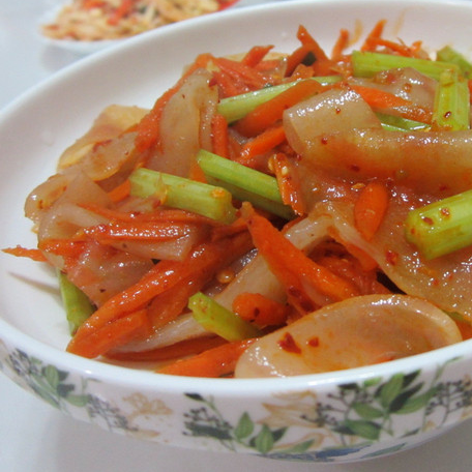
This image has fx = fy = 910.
From the viewpoint of this photo, the carrot shred seen at (150,289) is 0.255 meters away.
Between the food on plate seen at (316,211) and the carrot shred seen at (150,289), the distance is 0.051 meters.
Between point (55,86) and the food on plate seen at (316,211), the more distant from the lens is point (55,86).
Taking depth into account, point (68,272) and point (347,324) are 0.083 meters apart.
The image puts point (347,324) at a depth of 0.239 meters.
Looking through the camera, point (68,272) is about 0.261 meters away.
